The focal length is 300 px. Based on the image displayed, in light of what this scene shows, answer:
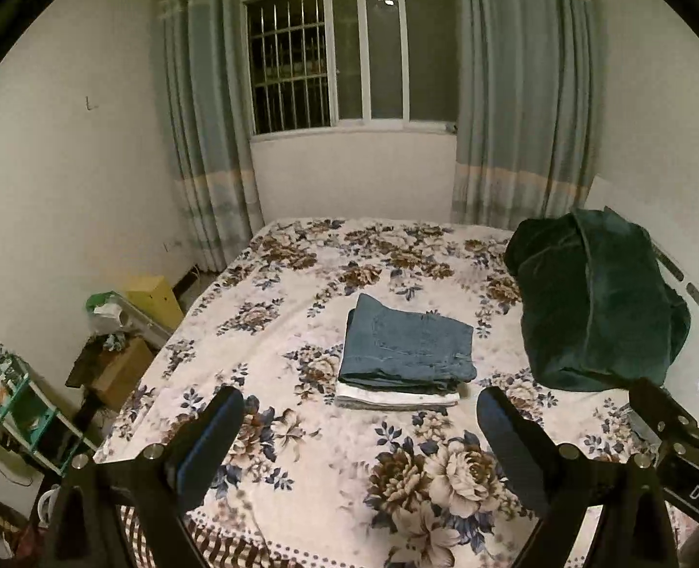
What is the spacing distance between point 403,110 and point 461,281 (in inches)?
44.63

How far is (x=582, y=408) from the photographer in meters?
0.604

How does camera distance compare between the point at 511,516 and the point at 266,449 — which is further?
the point at 266,449

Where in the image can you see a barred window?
(351, 55)

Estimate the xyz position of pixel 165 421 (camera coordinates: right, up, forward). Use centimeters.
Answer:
(-53.2, -38.3, 67.8)

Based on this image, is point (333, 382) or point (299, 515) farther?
point (333, 382)

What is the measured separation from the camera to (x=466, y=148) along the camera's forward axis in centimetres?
142.7

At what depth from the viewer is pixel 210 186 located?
6.025 ft

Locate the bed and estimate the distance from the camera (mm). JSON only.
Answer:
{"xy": [317, 498], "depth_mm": 530}

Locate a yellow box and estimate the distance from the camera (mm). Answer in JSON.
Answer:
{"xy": [154, 298], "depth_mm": 1507}

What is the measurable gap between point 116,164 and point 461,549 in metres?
2.316

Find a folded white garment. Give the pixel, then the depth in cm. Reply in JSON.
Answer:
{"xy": [398, 398], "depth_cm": 64.7}

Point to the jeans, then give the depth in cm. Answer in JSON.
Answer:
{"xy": [407, 347], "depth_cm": 68.3}

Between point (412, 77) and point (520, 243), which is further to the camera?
point (412, 77)

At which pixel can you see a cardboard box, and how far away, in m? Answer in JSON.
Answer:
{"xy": [123, 371], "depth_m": 1.156}

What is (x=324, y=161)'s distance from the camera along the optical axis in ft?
5.707

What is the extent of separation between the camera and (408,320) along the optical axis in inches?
30.02

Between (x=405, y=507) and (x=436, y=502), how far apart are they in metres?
0.069

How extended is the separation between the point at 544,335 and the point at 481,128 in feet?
3.837

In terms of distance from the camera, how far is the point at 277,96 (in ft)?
5.727

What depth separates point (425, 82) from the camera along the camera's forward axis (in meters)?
1.456

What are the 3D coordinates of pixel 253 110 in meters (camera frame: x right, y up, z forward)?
(-0.661, 1.202, 1.756)

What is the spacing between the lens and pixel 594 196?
1.254 meters
